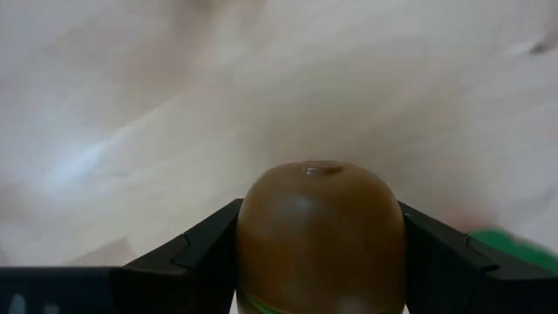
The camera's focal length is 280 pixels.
The gap from the gripper tips to the kiwi seen at <318, 235> is around 4.3cm.
